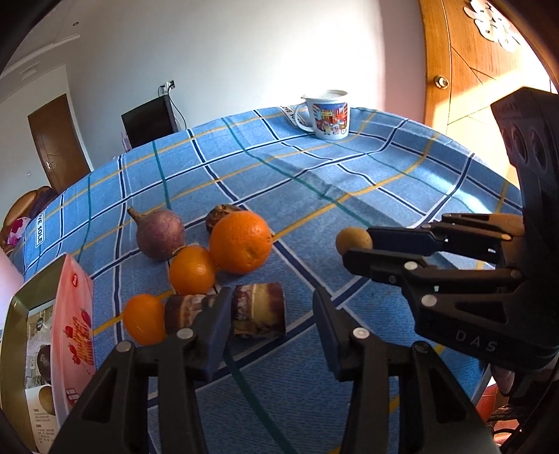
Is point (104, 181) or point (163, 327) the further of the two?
point (104, 181)

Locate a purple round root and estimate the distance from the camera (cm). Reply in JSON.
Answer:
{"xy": [160, 233], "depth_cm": 16.3}

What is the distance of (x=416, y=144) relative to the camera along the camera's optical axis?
29.0 cm

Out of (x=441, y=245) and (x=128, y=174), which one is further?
(x=128, y=174)

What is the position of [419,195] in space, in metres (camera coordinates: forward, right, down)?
(0.219, 0.184, -0.055)

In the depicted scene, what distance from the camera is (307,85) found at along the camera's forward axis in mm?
916

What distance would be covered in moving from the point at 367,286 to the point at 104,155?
12.428ft

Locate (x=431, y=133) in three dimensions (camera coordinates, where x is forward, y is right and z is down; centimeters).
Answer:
(27.6, 29.0, -19.3)

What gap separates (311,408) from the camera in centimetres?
8.7

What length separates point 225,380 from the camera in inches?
4.06

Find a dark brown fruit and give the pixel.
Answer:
[220,215]

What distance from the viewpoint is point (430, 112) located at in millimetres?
629

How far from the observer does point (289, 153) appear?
1.103 ft

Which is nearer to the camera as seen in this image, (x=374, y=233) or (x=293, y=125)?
(x=374, y=233)

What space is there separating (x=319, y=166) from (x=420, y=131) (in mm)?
229

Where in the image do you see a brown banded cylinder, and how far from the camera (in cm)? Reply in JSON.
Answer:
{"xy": [259, 310], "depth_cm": 10.6}

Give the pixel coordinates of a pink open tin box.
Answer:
[72,325]

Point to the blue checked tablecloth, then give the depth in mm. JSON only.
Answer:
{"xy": [349, 182], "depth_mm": 243}

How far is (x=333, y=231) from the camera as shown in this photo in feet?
0.607

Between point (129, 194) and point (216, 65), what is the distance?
4.138 ft

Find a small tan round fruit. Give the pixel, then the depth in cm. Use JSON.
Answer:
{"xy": [353, 239], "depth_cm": 13.6}

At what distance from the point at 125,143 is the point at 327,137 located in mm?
2312

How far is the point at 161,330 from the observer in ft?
0.357
